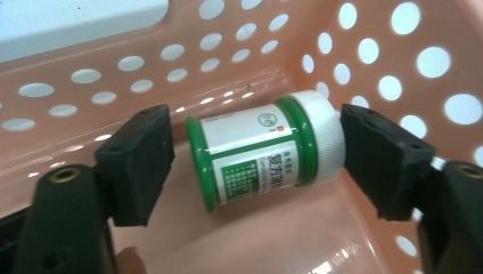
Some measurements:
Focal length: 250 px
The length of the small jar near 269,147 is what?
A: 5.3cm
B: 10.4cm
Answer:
A
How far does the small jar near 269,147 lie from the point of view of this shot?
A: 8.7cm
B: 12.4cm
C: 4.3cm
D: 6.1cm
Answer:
A
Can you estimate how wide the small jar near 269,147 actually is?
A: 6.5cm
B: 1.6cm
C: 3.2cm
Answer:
C
